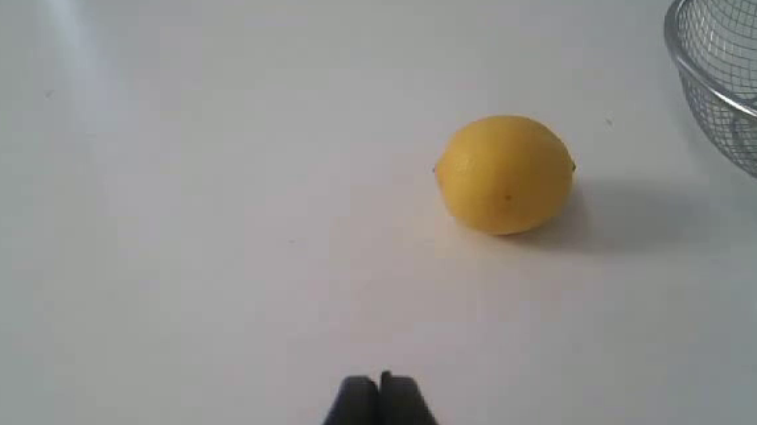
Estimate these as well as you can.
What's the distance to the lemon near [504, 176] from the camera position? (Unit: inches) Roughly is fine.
11 in

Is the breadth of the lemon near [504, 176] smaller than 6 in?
Yep

